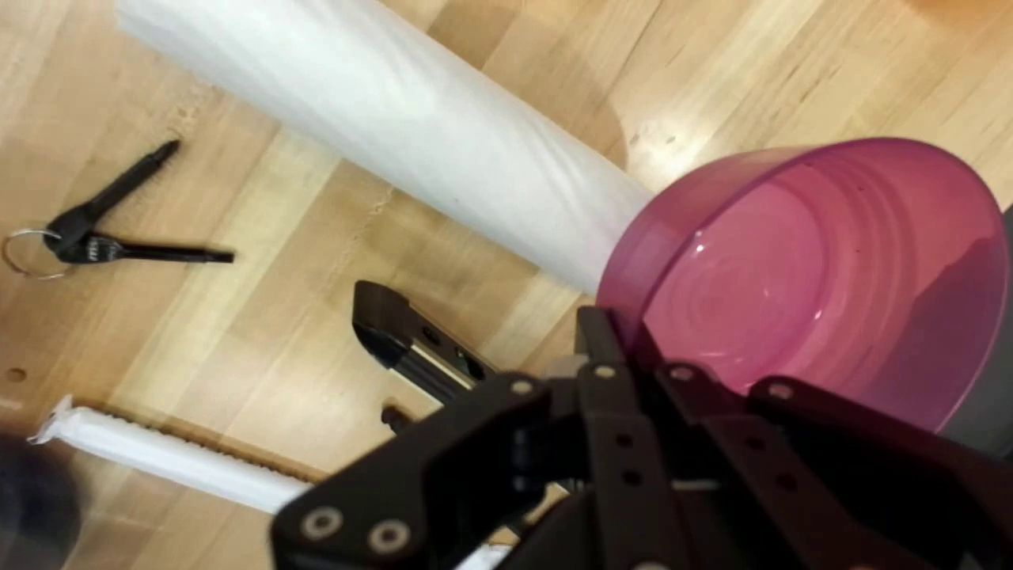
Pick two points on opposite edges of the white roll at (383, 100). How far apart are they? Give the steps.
Physical size ≈ 5.0 cm
Edges: (351, 159), (422, 33)
Size in pixels = sqrt((422 - 351)^2 + (159 - 33)^2) = 145 px
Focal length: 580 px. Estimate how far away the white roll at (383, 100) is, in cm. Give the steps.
Distance = focal length * physical size / size in pixels = 580 * 5.0 / 145 = 20.0 cm
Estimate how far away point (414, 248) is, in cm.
27.0
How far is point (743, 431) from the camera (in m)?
0.099
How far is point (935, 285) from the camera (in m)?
0.181
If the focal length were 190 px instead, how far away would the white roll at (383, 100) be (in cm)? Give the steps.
Distance = focal length * physical size / size in pixels = 190 * 5.0 / 145 = 6.6 cm
